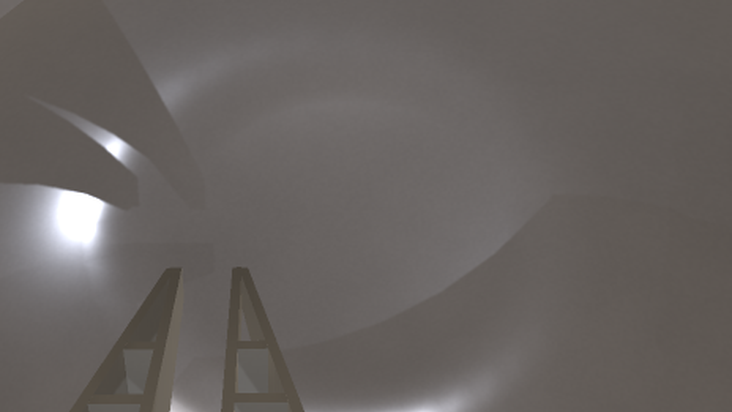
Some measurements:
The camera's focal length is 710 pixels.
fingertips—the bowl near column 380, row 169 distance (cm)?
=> 3.6 cm
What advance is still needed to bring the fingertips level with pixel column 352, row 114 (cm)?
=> 0.8 cm
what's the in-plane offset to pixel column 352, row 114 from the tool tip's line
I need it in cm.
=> right by 2.5 cm, up by 2.8 cm
